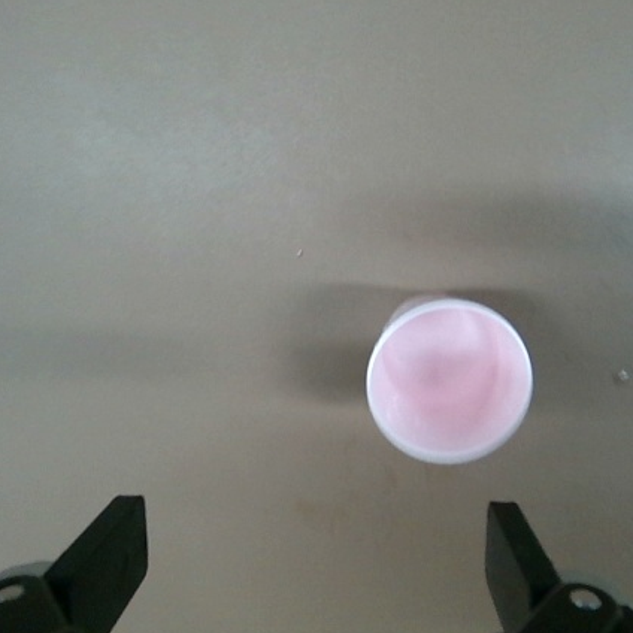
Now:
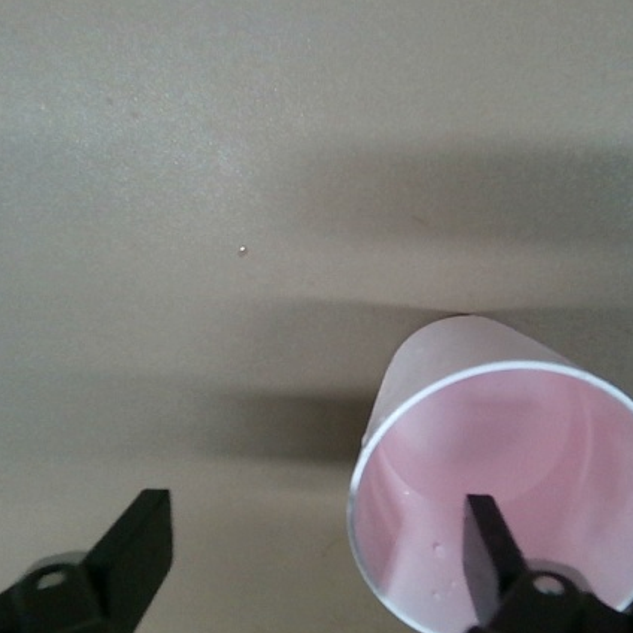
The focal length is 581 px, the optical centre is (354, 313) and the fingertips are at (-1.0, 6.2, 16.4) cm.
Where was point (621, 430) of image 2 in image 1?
[515, 360]
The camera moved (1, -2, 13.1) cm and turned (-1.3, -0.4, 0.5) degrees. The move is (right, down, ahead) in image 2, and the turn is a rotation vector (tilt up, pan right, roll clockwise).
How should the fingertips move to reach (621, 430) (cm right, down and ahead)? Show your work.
In image 1: (515, 360)
Lens distortion: small
With the camera's turn undone = (515, 360) rotated by (1.3, 0.4, -0.5) degrees = (519, 345)
Parallax in x = 519 - 621 = -102 px
Pixels from centre = 519 - 354 = 165 px
Depth = (focal length * move right - pixels from centre * move ahead) / parallax = (581 * 1 - 165 * 13.1) / (-102) = (581 - 2161.5) / (-102) = -1580.5 / (-102) = 15.5 cm
Right of the camera = (x - centre x) * depth / focal length = (621 - 354) * 15.5 / 581 = 7.1 cm
Down from the camera = (y - centre y) * depth / focal length = (430 - 313) * 15.5 / 581 = 3.1 cm
From the fingertips = (right, down, depth) - fingertips = (7.1, 3.1, 15.5) - (-1.0, 6.2, 16.4) = (8.1, -3.1, -0.9) cm
Is that point where the fingertips would close? no
